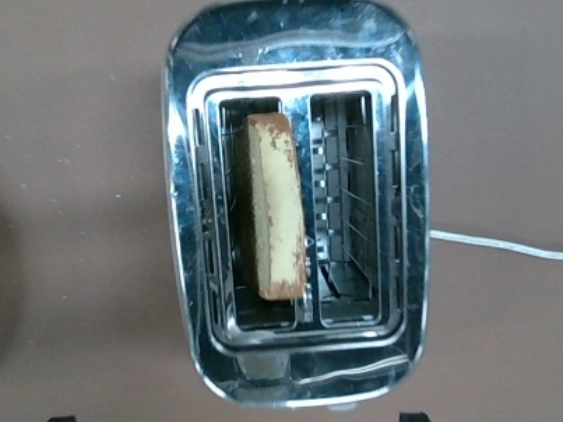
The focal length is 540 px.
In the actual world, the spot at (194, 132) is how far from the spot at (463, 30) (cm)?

Just about 29.8 centimetres.

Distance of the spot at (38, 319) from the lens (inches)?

It's roughly 19.9 inches from the lens.

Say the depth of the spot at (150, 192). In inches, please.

Around 19.5 inches.

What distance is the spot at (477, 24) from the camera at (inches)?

It's 19.1 inches away.

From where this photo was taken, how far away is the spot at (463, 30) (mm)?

Its depth is about 486 millimetres.

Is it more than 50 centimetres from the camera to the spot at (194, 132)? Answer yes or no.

no

